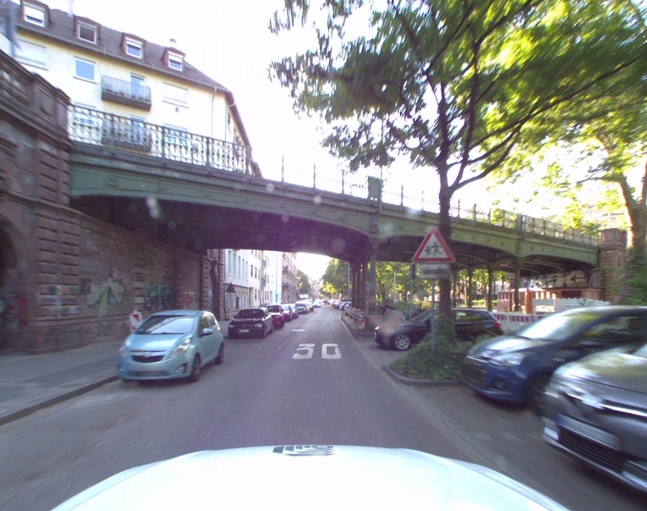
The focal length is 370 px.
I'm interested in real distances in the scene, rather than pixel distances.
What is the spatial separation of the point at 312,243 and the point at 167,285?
9861 mm

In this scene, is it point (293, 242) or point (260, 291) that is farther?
point (260, 291)

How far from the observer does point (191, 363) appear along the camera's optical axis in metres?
7.26

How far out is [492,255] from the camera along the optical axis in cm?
3059

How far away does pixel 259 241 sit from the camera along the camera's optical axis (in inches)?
879

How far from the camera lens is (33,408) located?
5.18 meters

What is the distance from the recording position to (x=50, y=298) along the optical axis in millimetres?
10113

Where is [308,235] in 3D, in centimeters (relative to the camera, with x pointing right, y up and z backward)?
(-94, 103, -2044)

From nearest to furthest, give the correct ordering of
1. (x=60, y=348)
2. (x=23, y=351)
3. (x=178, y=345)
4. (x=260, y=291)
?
1. (x=178, y=345)
2. (x=23, y=351)
3. (x=60, y=348)
4. (x=260, y=291)

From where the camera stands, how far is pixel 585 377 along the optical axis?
11.0 feet

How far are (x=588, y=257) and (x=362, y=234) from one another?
25.3m

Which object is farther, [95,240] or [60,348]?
[95,240]

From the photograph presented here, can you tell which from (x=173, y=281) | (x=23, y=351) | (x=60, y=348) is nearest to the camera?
(x=23, y=351)

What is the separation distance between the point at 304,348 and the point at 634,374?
1089 centimetres

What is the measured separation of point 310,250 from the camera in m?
28.7

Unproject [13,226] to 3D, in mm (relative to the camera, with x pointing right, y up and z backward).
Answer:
(-8167, 747, -9307)

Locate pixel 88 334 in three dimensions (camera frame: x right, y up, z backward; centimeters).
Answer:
(-796, -261, -1165)

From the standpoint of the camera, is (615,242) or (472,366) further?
(615,242)

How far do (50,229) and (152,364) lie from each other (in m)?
6.44

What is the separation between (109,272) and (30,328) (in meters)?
3.97

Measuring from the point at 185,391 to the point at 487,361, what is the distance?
5224mm

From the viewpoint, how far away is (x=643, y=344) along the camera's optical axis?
3.97 metres

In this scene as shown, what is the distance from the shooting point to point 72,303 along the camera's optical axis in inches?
427
